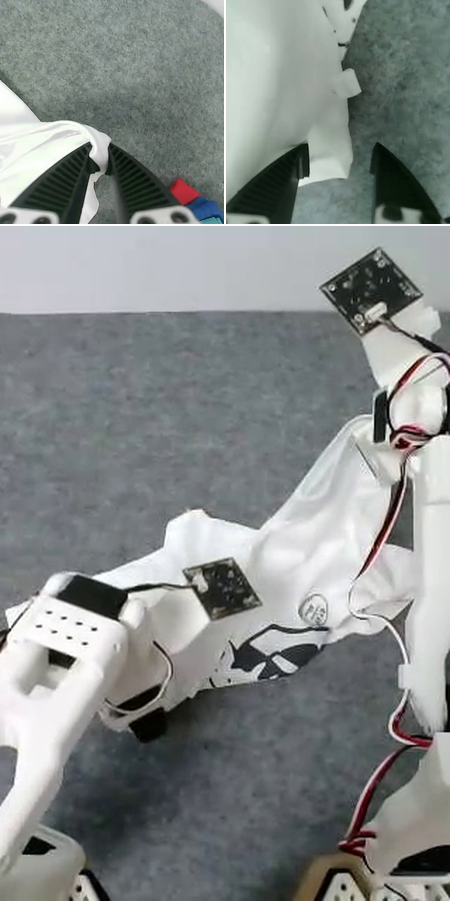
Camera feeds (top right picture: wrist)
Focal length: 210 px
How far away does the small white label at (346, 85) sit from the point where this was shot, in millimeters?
around 135 mm
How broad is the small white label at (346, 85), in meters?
around 0.018 m
